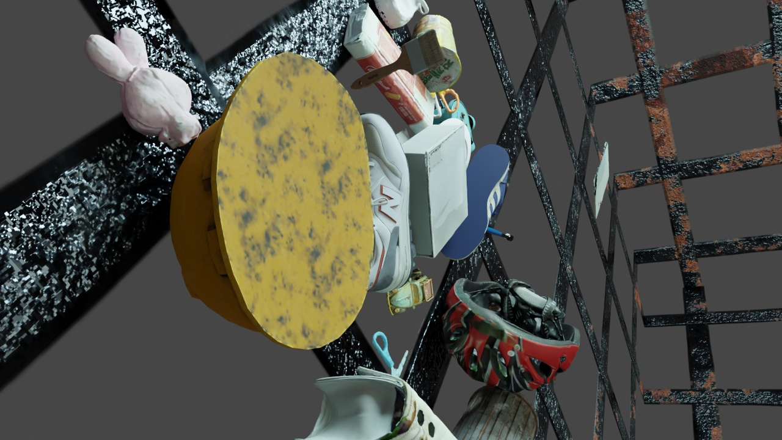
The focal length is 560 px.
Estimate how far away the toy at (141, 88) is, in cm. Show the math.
Edge pixels: (115, 33), (183, 146)
Real size across the view ≈ 11.2 cm
Size in pixels = √((183 − 115)² + (146 − 33)²) = 132 px
Depth = focal length × real size / size in pixels = 560 × 11.2 / 132 = 47.5 cm
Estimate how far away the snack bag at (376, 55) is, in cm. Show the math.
Edge pixels: (350, 14), (431, 124)
Real size across the view ≈ 21.6 cm
Size in pixels = √((431 − 350)² + (124 − 14)²) = 137 px
Depth = focal length × real size / size in pixels = 560 × 21.6 / 137 = 88.3 cm
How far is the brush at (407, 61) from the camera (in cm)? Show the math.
Edge pixels: (350, 87), (438, 42)
Real size across the view ≈ 13.6 cm
Size in pixels = √((438 − 350)² + (87 − 42)²) = 99 px
Depth = focal length × real size / size in pixels = 560 × 13.6 / 99 = 76.9 cm
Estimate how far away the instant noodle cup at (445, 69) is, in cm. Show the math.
Edge pixels: (426, 15), (444, 90)
Real size across the view ≈ 13.2 cm
Size in pixels = √((444 − 426)² + (90 − 15)²) = 77 px
Depth = focal length × real size / size in pixels = 560 × 13.2 / 77 = 96.0 cm
